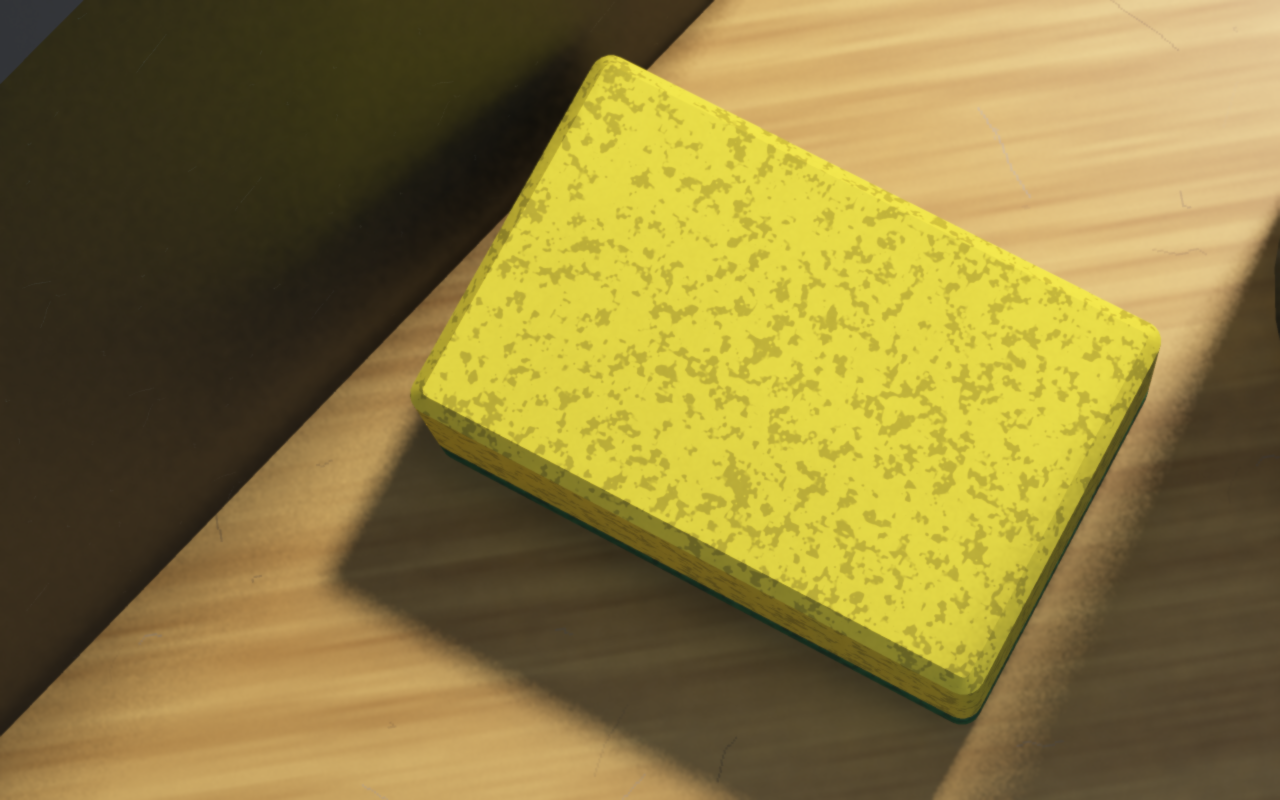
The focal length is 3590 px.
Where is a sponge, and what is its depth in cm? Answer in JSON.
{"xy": [787, 387], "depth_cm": 48.5}
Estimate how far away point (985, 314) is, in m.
0.48
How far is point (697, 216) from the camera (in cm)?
49.2
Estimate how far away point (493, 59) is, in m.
0.47
